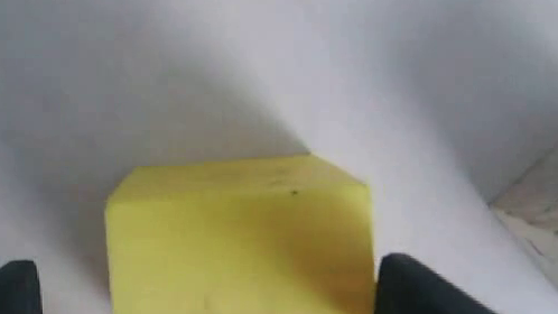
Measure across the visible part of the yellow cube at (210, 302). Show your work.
Actual size ≈ 5.7 cm
Endpoints: (114, 308), (373, 293)
Apparent size = √((373 - 114)² + (308 - 293)²) = 259 px
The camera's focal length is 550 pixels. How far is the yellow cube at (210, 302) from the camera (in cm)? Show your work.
Depth = focal length × actual size / apparent size = 550 × 5.7 / 259 = 12.1 cm
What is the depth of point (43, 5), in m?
0.174
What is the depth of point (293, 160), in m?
0.169
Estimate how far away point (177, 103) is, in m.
0.177
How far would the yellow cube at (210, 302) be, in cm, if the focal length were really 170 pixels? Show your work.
Depth = focal length × actual size / apparent size = 170 × 5.7 / 259 = 3.7 cm
